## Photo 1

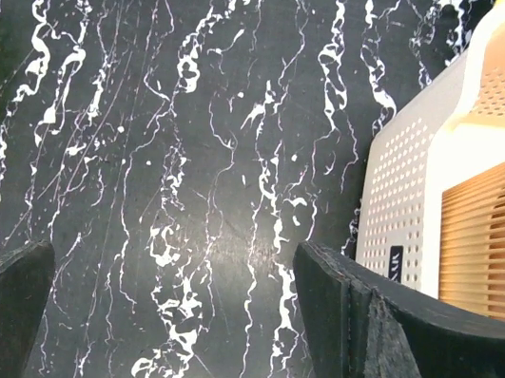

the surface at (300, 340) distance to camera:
41.7 cm
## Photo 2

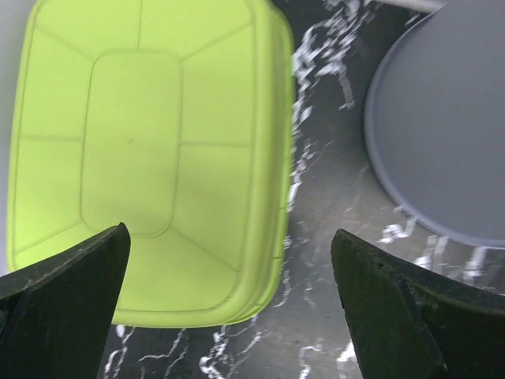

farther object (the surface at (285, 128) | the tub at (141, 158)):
the surface at (285, 128)
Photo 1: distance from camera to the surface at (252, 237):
43.1 cm
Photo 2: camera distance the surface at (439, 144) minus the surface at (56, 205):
5.7 cm
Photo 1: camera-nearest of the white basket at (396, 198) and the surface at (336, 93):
the white basket at (396, 198)
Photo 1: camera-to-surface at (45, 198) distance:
41.0 cm
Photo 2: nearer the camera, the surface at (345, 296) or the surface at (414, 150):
the surface at (345, 296)
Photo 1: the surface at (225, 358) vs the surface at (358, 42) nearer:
the surface at (225, 358)
